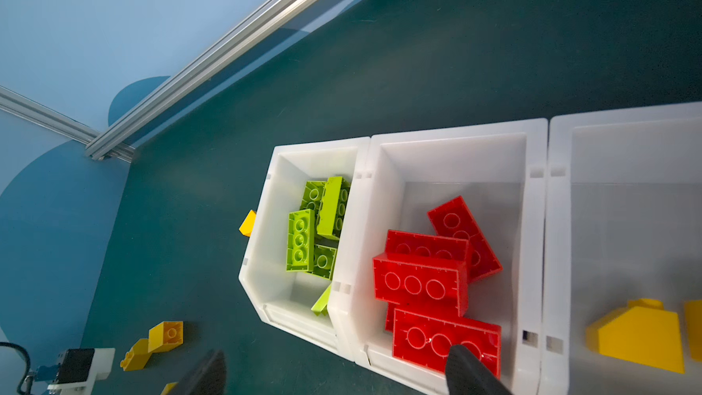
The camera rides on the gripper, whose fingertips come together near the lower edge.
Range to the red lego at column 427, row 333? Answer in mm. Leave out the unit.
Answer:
177
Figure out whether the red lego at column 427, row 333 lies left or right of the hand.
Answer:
right
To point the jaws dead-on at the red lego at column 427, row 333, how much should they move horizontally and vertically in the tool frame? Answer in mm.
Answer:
right: 70, down: 60
